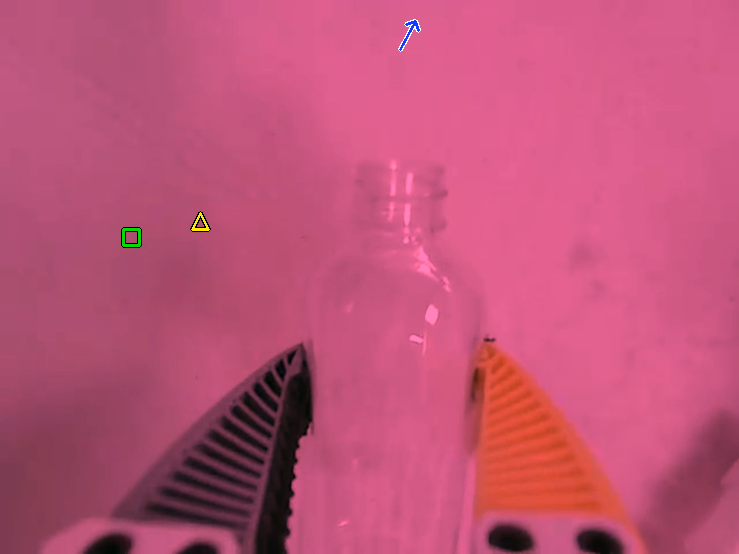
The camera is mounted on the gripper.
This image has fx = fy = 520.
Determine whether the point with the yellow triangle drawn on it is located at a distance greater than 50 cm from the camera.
no
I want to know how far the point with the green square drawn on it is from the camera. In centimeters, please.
19.7
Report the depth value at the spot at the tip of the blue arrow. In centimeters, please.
22.1
